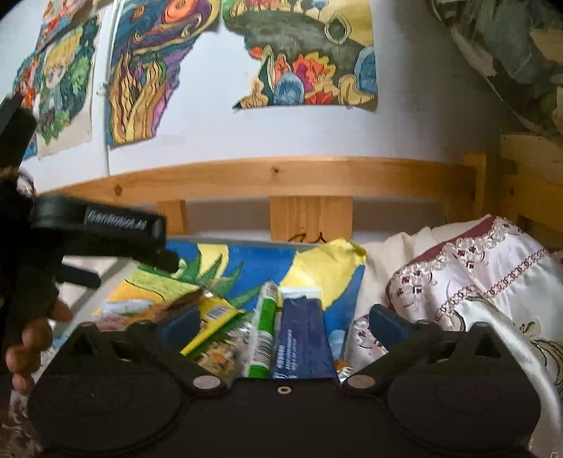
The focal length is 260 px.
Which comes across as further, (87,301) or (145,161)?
(145,161)

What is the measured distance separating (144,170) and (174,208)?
82 mm

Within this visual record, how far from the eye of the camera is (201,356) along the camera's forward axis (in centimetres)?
19.2

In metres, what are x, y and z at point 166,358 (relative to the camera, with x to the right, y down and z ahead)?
(-0.033, 0.032, 0.064)

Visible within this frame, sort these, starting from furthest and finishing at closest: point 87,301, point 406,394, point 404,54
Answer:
point 404,54 > point 87,301 > point 406,394

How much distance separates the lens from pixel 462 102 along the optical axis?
0.323 metres

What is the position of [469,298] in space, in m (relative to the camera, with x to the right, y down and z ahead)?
(0.132, 0.039, 0.152)

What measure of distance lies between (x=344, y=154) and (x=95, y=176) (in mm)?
500

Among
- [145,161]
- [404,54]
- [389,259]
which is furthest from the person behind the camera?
[145,161]

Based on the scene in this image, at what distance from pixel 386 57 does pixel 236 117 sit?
26.9 cm

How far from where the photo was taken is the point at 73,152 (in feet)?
1.409

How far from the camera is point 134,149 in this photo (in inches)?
16.54

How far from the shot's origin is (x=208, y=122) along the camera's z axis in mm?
395

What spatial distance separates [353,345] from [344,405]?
16.2 centimetres

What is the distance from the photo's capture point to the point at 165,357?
6.4cm

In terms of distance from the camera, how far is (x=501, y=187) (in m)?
0.285

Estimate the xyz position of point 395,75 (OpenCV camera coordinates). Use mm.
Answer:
(178, -271, 334)

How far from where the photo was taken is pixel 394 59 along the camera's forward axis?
1.058 ft

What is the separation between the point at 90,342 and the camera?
64 millimetres

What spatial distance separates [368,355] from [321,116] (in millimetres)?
342

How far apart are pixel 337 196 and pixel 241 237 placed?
0.505 feet

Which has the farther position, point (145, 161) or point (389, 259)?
point (145, 161)

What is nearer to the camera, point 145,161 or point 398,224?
point 398,224
